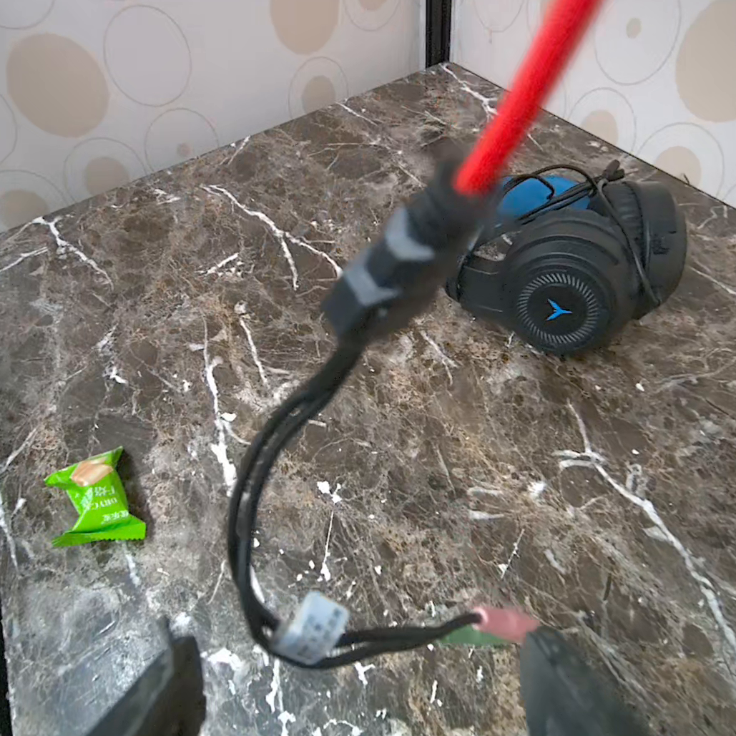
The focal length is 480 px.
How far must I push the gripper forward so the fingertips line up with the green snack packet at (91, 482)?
8.0 in.
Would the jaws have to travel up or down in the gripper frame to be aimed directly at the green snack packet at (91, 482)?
Down.
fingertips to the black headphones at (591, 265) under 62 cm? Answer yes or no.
Yes.
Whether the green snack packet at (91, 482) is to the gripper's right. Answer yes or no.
No.
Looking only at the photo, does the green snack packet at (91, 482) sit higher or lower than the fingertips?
Higher.
